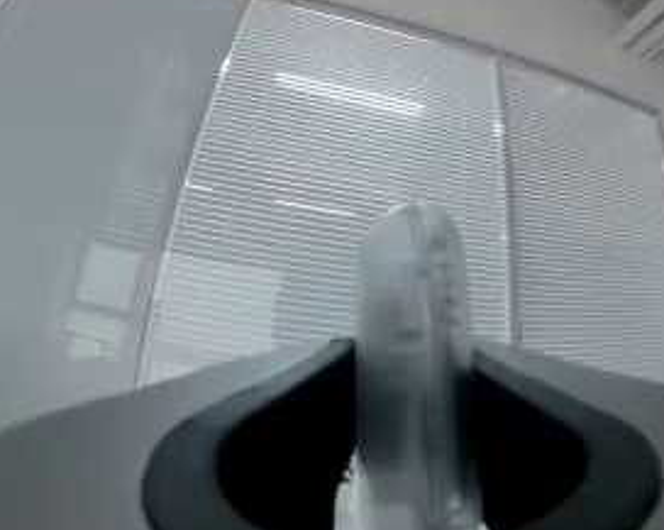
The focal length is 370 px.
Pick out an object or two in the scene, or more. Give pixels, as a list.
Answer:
- calculator [413, 384]

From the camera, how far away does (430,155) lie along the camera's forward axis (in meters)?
1.15

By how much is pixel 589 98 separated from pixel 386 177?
111.9 centimetres

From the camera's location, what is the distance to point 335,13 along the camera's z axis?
1.17 m

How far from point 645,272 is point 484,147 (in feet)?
2.92

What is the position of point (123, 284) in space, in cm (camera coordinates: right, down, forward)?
(-54.8, 6.9, 94.9)

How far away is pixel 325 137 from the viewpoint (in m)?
1.10

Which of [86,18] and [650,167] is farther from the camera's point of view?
[650,167]

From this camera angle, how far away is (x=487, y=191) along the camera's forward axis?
116.5cm

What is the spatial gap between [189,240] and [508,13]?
163.6 cm

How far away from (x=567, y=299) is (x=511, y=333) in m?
0.27

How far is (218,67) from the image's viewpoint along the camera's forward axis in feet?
3.51

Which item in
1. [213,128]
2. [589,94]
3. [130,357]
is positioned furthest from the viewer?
[589,94]

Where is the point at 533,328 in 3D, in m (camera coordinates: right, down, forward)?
(0.643, 0.233, 1.117)

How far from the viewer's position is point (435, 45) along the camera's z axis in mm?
1225

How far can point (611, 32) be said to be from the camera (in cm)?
141.8

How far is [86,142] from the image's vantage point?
97.2 centimetres

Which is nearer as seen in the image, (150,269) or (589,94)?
(150,269)
